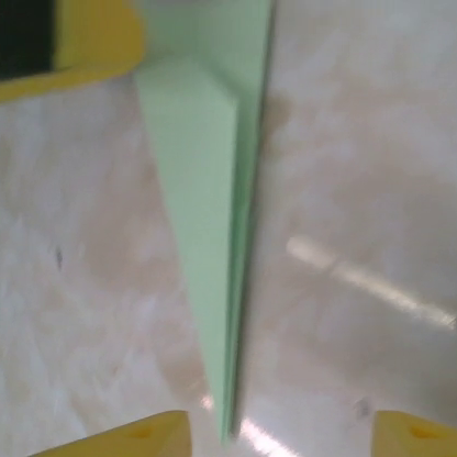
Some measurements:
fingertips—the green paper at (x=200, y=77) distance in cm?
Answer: 17.3
